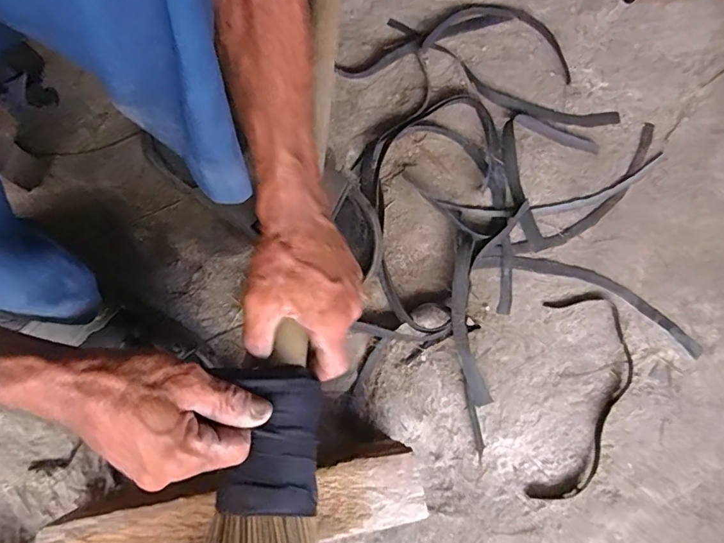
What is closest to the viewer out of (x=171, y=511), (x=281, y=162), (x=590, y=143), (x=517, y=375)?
(x=281, y=162)

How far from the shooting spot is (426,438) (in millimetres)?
508

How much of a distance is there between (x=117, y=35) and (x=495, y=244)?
1.409 ft

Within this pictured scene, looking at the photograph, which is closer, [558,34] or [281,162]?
[281,162]

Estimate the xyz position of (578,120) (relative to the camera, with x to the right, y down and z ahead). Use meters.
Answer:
(0.266, -0.189, 0.599)

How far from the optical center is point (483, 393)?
0.511m

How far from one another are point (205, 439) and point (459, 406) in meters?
0.286

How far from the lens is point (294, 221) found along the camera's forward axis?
34.8 cm

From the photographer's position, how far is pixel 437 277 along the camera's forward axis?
0.537 metres

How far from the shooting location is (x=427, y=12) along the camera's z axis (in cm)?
61.1

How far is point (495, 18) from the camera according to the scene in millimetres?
617

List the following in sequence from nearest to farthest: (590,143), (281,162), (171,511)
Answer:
(281,162), (171,511), (590,143)

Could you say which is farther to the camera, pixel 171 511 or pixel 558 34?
pixel 558 34

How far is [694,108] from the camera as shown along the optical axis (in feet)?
2.019

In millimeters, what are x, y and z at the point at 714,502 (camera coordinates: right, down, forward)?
(347, 225, 525)

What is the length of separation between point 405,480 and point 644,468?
269 millimetres

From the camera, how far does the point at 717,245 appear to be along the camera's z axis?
57.6cm

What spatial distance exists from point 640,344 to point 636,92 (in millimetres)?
313

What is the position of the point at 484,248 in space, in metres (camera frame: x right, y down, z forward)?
(0.133, -0.029, 0.540)

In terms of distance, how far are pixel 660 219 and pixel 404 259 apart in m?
0.305

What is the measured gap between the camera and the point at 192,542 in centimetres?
38.9

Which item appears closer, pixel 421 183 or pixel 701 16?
pixel 421 183

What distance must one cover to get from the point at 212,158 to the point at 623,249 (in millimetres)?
479
